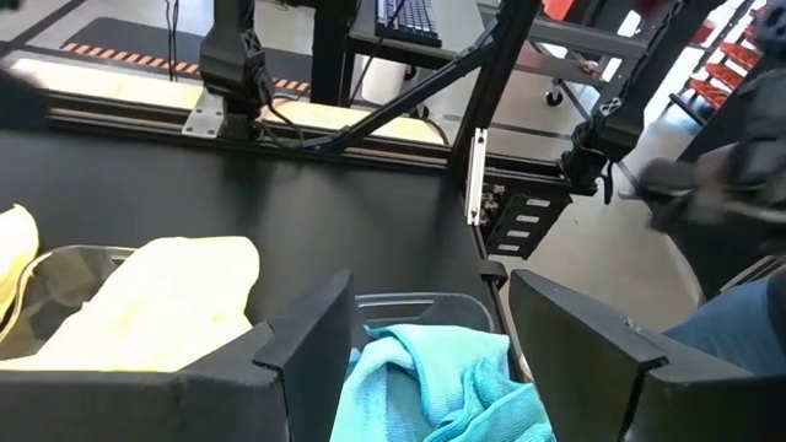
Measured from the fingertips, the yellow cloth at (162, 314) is 23.6 cm away.
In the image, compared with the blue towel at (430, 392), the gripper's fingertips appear higher.
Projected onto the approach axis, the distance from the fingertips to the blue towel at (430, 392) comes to 13.3 cm.
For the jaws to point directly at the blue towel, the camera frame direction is down.
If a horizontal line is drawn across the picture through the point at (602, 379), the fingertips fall above it.
